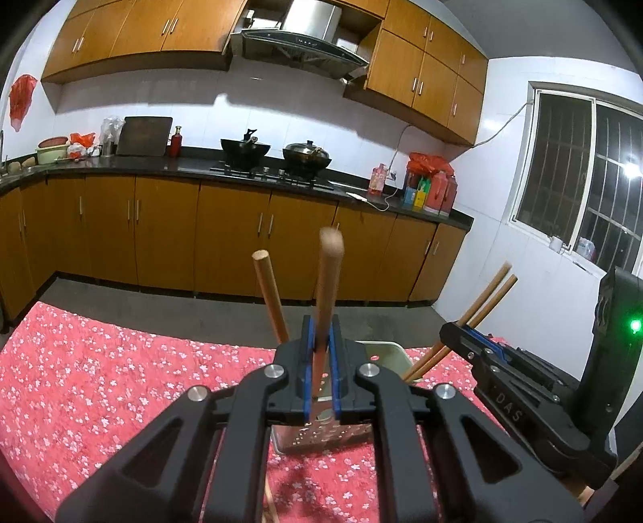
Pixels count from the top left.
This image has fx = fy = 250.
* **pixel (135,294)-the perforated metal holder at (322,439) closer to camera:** The perforated metal holder at (322,439).
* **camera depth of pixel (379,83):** 4ft.
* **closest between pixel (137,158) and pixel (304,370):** Pixel (304,370).
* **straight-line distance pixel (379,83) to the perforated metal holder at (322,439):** 6ft.
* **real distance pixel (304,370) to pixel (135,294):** 5ft.
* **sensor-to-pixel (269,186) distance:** 4ft.
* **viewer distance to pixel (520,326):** 4ft.
